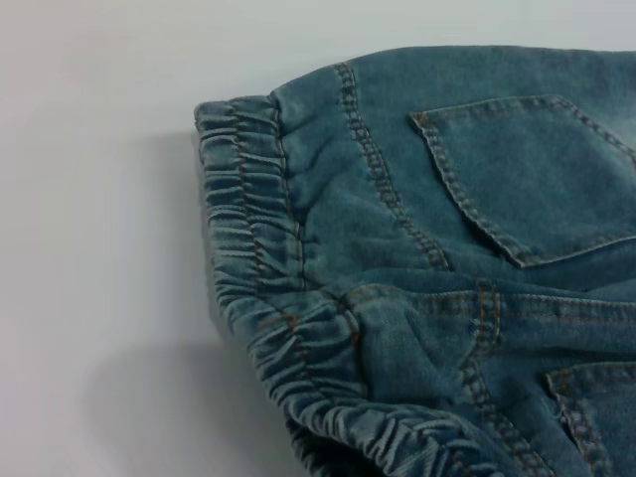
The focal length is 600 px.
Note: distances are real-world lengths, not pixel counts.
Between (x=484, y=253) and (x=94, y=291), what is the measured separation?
6.98 inches

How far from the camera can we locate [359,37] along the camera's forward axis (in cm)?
38.7

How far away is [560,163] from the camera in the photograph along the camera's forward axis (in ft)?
1.14

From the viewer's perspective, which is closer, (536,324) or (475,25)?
(536,324)

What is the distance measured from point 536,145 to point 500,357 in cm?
14.4

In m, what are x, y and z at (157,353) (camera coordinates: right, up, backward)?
(-0.063, -0.046, -0.249)

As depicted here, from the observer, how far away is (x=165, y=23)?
1.190ft

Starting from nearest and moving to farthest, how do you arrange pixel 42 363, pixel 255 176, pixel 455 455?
pixel 455 455, pixel 42 363, pixel 255 176

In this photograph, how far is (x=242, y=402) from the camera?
0.798 ft

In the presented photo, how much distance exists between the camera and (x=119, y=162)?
30.0 cm

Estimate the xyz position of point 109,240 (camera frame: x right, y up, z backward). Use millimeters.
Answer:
(-91, 0, -275)

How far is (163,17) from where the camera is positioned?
36.6 centimetres

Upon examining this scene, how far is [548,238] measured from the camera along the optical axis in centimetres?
30.2

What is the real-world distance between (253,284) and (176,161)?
3.43 inches

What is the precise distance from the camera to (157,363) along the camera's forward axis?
0.809 feet

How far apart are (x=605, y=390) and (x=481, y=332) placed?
0.06m

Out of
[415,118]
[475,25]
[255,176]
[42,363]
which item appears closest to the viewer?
[42,363]

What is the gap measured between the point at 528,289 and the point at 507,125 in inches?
4.78

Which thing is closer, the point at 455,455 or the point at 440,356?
the point at 455,455

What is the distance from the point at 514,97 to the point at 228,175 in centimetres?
19.1

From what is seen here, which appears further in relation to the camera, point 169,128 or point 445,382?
point 169,128

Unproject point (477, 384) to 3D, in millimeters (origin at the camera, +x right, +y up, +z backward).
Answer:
(70, -60, -257)

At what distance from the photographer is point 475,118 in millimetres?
350
